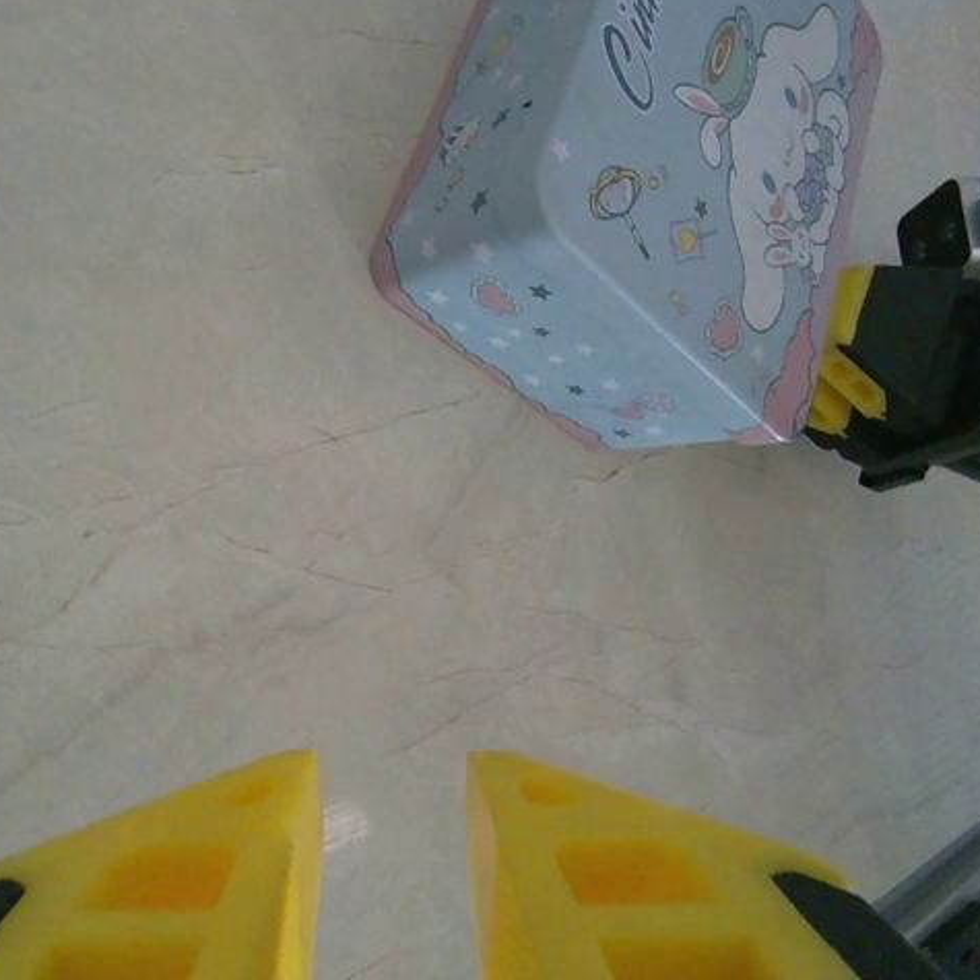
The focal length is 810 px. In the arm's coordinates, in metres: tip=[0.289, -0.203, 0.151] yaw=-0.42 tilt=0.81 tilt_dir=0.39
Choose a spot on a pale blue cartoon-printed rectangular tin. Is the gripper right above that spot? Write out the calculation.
Pale blue cartoon-printed rectangular tin: at (617, 221)
Where the gripper would land: (76, 674)
Error right in the picture ≈ 0.108 m
Error up in the picture ≈ 0.113 m
Picture right, in the arm's axes = (cos(yaw), sin(yaw)) = (cos(-0.42), sin(-0.42)) = (0.913, -0.408)
Picture up, in the arm's axes = (-sin(yaw), cos(yaw)) = (0.408, 0.913)
Move = error right * picture right + error up * picture up = 0.108 * (0.913, -0.408) + 0.113 * (0.408, 0.913) = (0.145, 0.059) m
Target = tip + move = (0.289, -0.203) + (0.145, 0.059) = (0.434, -0.144) m
Distance to move = sqrt(0.145^2 + 0.059^2) = 0.157 m
Lined up (within 0.02 m)? 0.157 >= 0.02, so no
